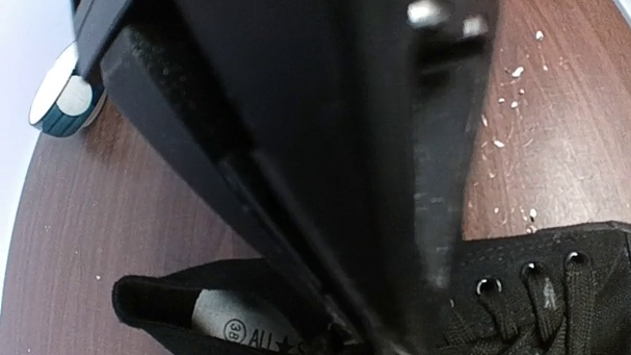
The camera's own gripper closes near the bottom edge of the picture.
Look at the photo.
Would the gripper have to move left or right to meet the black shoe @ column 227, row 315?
left
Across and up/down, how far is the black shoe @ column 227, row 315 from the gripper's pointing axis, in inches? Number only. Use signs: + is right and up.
(-2.3, -1.8)
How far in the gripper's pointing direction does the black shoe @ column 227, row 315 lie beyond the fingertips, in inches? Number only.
2.0
